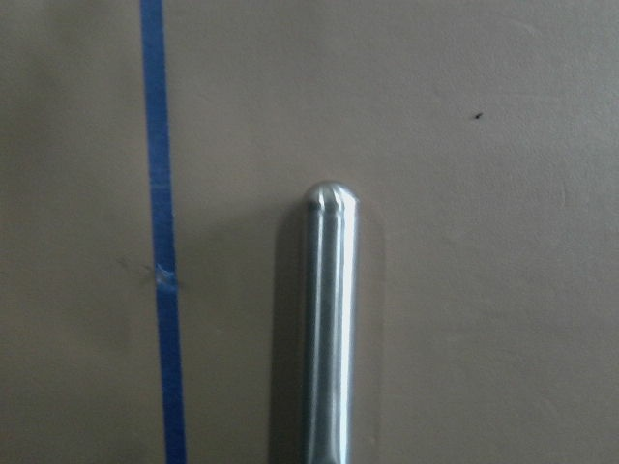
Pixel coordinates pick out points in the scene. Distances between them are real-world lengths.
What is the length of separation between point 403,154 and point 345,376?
0.097 m

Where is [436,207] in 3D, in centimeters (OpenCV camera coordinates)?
(5.4, -1.2, 19.4)

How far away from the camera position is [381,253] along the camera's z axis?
197 mm

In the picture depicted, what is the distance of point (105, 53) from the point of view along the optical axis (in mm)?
192

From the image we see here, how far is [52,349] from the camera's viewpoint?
20.9 centimetres

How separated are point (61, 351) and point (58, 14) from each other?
0.150 metres

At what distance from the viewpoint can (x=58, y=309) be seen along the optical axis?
0.678ft

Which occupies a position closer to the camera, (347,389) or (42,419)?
(347,389)

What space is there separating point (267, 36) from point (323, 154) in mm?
54

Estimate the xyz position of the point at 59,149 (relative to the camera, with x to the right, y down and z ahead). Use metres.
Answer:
(-0.110, -0.038, 0.198)

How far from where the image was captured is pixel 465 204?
0.193 meters

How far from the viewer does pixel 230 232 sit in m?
0.199

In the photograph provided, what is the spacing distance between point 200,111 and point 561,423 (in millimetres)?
213

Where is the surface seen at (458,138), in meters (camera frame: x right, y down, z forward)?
(0.063, -0.041, 0.190)

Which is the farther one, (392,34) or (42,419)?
(42,419)

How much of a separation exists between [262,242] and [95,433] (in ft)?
0.403

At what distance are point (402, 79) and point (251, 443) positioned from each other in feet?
0.579

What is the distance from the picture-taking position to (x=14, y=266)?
0.205 metres

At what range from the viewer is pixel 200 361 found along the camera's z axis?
206 millimetres

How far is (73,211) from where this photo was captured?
0.201 meters
